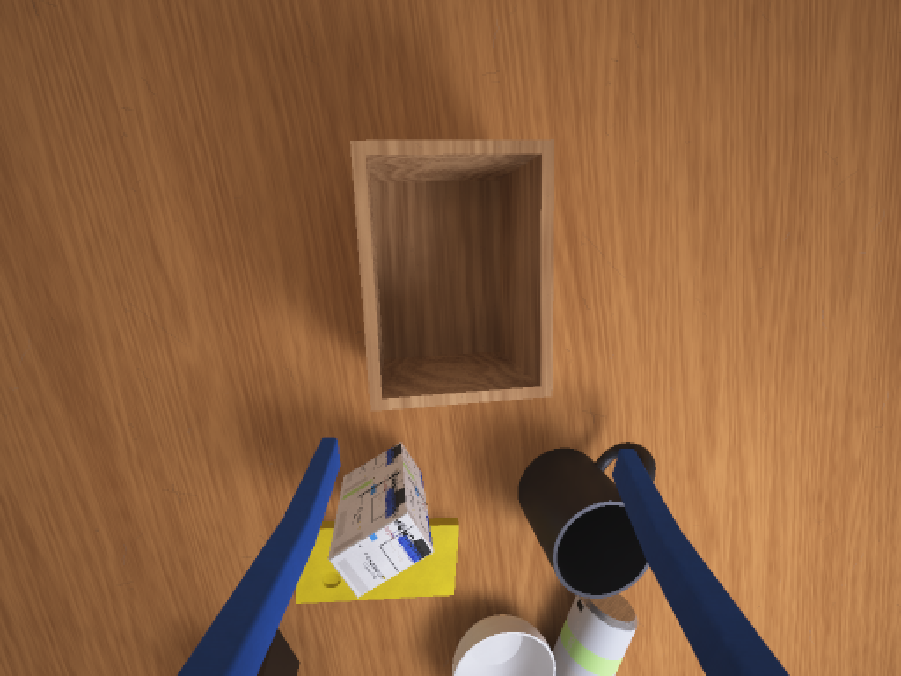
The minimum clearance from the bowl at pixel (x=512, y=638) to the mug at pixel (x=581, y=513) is 0.076 metres.
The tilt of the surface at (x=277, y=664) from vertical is 1°.
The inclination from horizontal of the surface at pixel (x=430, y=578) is 0°.
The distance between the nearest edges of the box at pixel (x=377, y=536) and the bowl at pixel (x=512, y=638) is 0.139 metres.
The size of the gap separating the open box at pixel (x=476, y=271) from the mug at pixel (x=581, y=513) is 0.095 metres.
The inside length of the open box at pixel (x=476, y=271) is 0.131 metres.
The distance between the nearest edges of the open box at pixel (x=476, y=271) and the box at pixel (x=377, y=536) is 0.066 metres.
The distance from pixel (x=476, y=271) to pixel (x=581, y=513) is 0.190 metres.
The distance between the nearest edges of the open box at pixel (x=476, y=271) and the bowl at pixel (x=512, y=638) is 0.227 metres.
